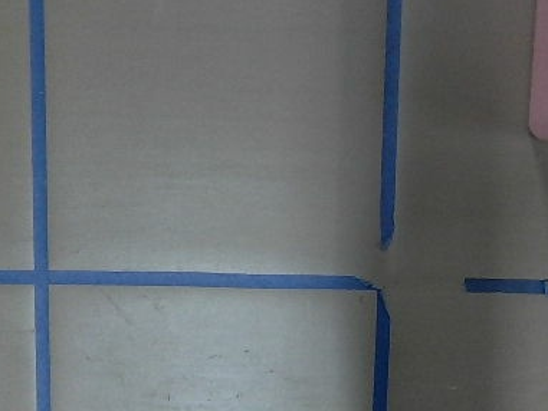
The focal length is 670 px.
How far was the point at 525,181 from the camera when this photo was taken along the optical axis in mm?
448

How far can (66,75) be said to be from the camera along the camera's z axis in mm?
474

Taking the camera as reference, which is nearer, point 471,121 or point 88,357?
point 471,121

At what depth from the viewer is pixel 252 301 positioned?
18.50 inches

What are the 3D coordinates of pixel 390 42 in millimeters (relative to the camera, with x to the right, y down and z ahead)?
(79, -110, 452)

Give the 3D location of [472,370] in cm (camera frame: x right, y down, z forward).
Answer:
(14.0, 11.7, 45.8)

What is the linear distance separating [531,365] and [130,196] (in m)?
0.31

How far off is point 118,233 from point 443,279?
0.752 feet

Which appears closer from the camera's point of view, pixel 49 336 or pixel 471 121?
pixel 471 121

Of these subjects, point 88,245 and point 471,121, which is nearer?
point 471,121

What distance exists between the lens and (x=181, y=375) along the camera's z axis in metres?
0.48

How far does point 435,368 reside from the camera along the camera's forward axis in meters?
0.46

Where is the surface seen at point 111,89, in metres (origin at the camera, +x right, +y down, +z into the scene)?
(-0.110, -0.078, 0.472)

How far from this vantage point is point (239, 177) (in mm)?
467

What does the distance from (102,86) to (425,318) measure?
27.3 cm

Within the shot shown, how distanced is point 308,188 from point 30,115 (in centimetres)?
19.6

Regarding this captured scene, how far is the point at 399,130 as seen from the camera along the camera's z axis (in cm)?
45.5

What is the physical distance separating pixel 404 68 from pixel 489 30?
0.06 metres

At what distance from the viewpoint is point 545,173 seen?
0.45m

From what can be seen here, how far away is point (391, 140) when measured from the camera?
17.93 inches

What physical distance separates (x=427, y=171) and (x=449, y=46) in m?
0.09
